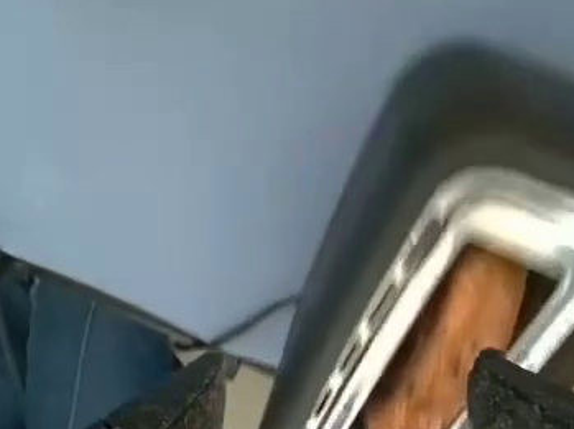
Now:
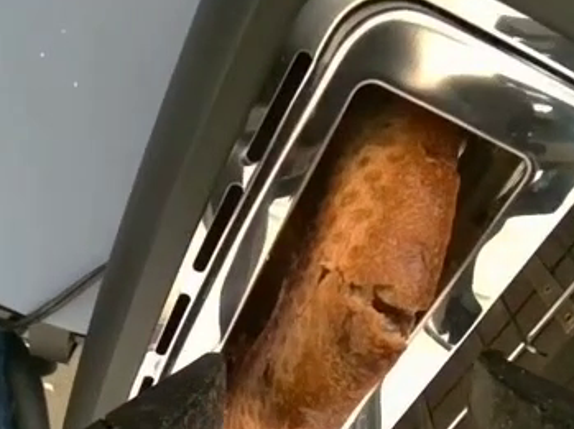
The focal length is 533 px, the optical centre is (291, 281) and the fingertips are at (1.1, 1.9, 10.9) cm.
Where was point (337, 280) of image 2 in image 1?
[454, 334]
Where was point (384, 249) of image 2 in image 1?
[479, 321]
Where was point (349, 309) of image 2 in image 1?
[459, 351]
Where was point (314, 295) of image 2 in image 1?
[441, 341]
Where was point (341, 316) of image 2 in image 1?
[454, 355]
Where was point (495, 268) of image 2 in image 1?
[543, 345]
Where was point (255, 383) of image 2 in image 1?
[403, 392]
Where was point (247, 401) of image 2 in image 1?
[397, 403]
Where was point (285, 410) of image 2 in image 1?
[421, 409]
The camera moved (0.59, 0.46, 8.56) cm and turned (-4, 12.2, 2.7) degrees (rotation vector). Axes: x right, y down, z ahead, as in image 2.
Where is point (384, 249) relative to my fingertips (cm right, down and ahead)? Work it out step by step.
In image 1: (479, 321)
Lens distortion: small
With the camera's turn undone = (479, 321) rotated by (4, -12.2, -2.7) degrees = (359, 277)
Disparity in y = 277 - 249 = 28 px
Pixels from centre = 277 - 281 = -4 px
Depth = (focal length · move down - pixels from centre · move ahead) / disparity = (533 · 0.46 - (-4) · 8.56) / 28 = (245.18 - (-34.24)) / 28 = 279.42 / 28 = 10.0 cm
Right of the camera = (x - centre x) · depth / focal length = (384 - 291) · 10.0 / 533 = 1.7 cm
Down from the camera = (y - centre y) · depth / focal length = (249 - 281) · 10.0 / 533 = -0.6 cm
From the fingertips = (right, down, depth) - fingertips = (1.7, -0.6, 10.0) - (1.1, 1.9, 10.9) = (0.6, -2.5, -0.9) cm
Between the fingers? no
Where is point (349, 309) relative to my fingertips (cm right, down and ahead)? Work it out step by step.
In image 1: (459, 351)
Lens distortion: small
With the camera's turn undone = (459, 351) rotated by (4, -12.2, -2.7) degrees = (342, 306)
Disparity in x = 342 - 349 = -7 px, too small to triangulate
Estimated depth ≈ 10.3 cm
Right of the camera = (x - centre x) · depth / focal length = (349 - 291) · 10.3 / 533 = 1.1 cm
Down from the camera = (y - centre y) · depth / focal length = (309 - 281) · 10.3 / 533 = 0.5 cm
From the fingertips = (right, down, depth) - fingertips = (1.1, 0.5, 10.3) - (1.1, 1.9, 10.9) = (0.0, -1.4, -0.6) cm
Between the fingers? maybe
